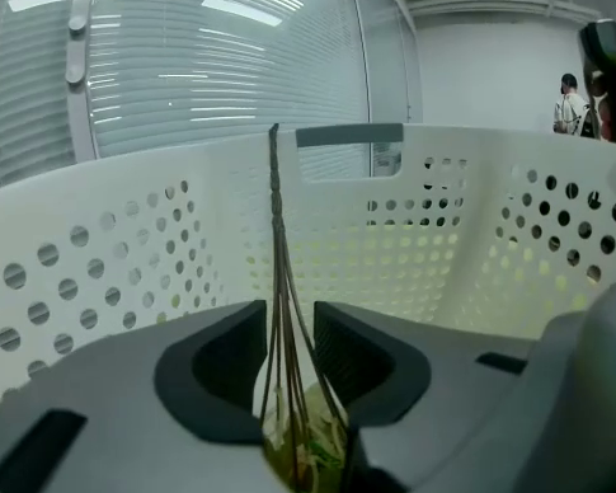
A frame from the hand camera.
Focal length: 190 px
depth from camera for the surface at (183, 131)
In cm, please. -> 28.9 cm.
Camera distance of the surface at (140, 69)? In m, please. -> 0.171 m.
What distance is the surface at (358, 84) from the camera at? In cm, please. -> 70.9 cm.
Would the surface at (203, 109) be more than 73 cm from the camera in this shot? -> No.
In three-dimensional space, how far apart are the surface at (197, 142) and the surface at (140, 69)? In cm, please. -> 18.7 cm.
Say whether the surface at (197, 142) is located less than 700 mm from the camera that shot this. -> Yes.
